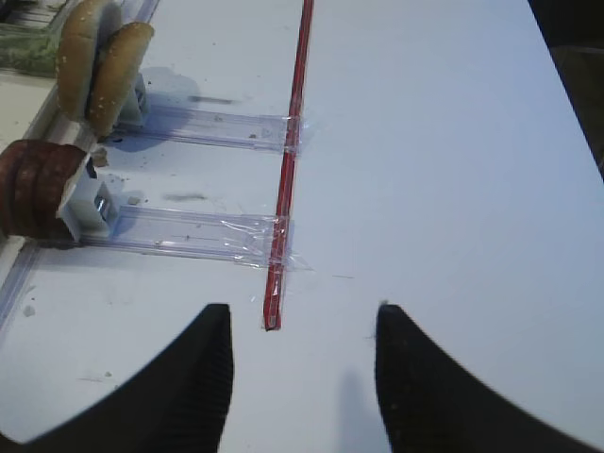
Along the camera's viewing axis, the spot at (71, 391) is 26.4 cm out.
Along the camera's viewing axis, the spot at (575, 130) is 42.5 cm out.
Along the camera's viewing axis, the spot at (95, 149) is 36.9 cm out.
Along the camera's viewing axis, the spot at (37, 389) is 26.3 cm out.
Along the camera's viewing axis, the spot at (156, 14) is 48.3 cm out.
Along the camera's viewing axis, the spot at (366, 218) is 35.1 cm out.
